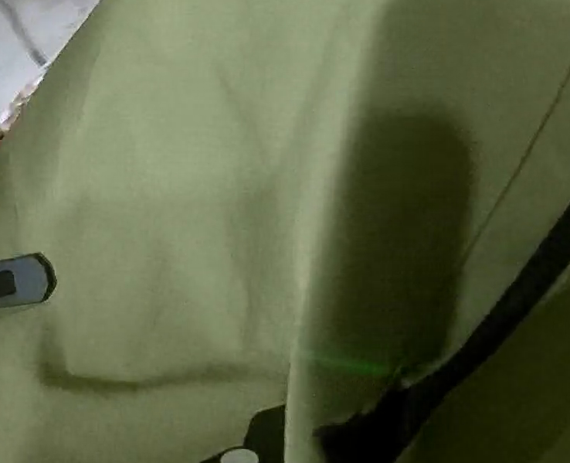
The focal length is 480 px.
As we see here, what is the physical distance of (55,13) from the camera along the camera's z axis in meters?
0.950

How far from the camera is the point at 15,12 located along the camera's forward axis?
36.33 inches

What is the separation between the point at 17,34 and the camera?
97.7 centimetres

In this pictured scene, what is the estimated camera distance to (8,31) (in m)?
0.963

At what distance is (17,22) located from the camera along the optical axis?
0.948 m
